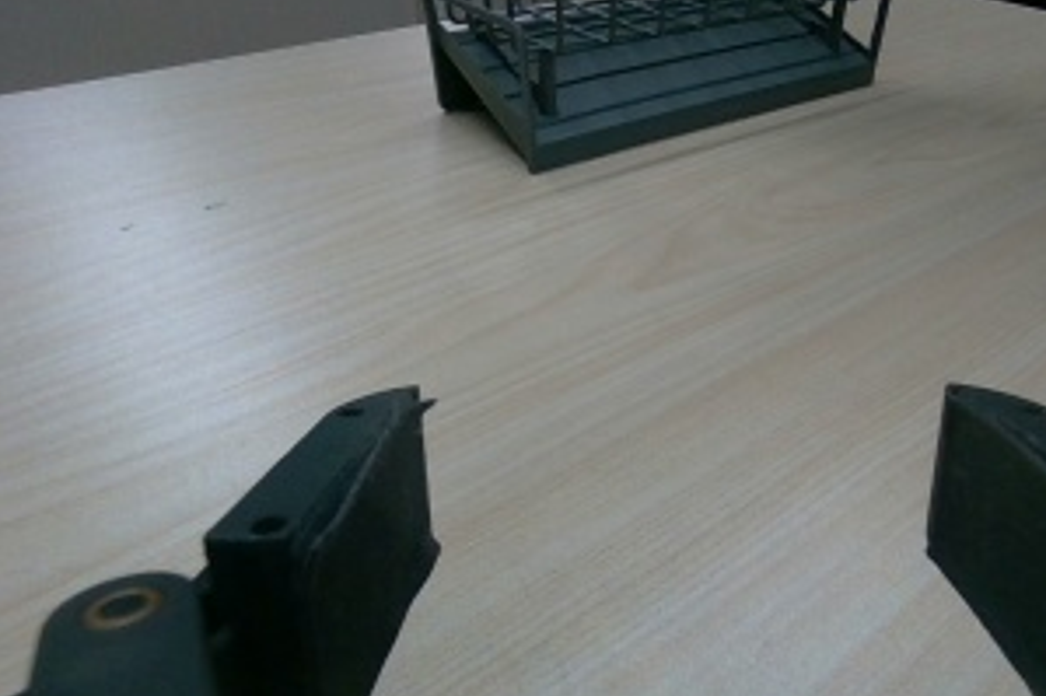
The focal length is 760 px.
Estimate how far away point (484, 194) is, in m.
0.326
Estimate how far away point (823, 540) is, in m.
0.189
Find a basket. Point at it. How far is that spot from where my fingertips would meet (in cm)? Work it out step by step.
Where the fingertips would meet: at (691, 421), depth ~ 11.2 cm
Basket: at (652, 47), depth ~ 39.2 cm
Ahead = object depth - fingertip depth = 39.2 - 11.2 = 28.0 cm
Right of the fingertips ~ 0.7 cm
Down from the fingertips ~ -17.8 cm
Straight-line distance = sqrt(ahead**2 + right**2 + down**2) = sqrt(28.0**2 + 0.7**2 + (-17.8)**2) = 33.2 cm
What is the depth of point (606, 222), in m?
0.308
